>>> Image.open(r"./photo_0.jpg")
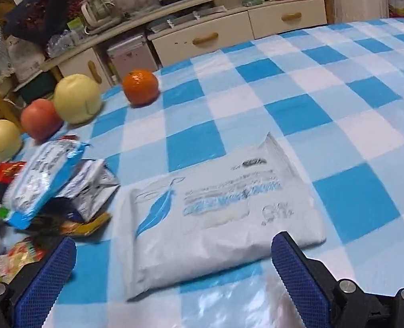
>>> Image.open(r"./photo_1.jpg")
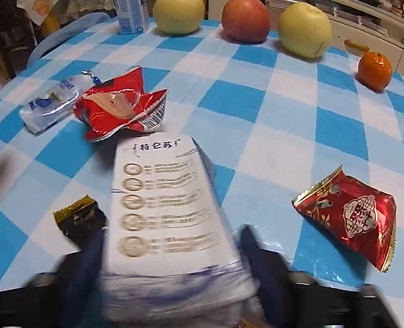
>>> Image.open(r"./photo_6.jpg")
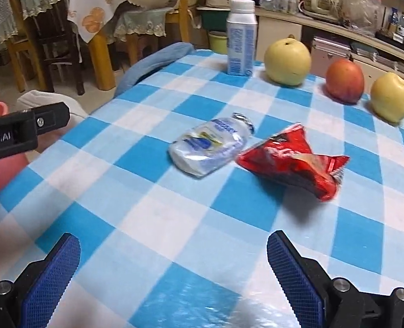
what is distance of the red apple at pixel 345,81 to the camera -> 32.6 centimetres
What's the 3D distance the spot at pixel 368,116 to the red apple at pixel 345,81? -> 6.7 centimetres
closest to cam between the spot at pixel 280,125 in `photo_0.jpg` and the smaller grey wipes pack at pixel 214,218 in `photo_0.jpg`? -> The smaller grey wipes pack at pixel 214,218 in `photo_0.jpg`
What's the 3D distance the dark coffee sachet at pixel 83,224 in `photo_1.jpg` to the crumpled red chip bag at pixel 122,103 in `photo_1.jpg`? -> 9.1 centimetres
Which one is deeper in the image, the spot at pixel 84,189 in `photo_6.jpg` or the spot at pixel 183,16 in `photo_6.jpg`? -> The spot at pixel 183,16 in `photo_6.jpg`
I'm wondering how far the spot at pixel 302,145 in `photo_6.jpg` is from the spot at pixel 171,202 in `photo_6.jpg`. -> 13.6 centimetres
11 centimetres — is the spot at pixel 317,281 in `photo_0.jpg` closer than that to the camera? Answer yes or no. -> Yes
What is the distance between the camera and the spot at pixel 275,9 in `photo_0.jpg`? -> 115.8 centimetres
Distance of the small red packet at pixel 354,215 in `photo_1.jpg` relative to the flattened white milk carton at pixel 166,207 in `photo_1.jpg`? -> 11.5 centimetres
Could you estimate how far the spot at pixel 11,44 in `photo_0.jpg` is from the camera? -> 109.5 centimetres
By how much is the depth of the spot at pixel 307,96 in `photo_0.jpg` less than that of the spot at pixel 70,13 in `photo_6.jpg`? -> 68.0 centimetres
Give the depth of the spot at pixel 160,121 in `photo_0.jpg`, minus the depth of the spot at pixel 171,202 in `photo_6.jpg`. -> 8.4 centimetres
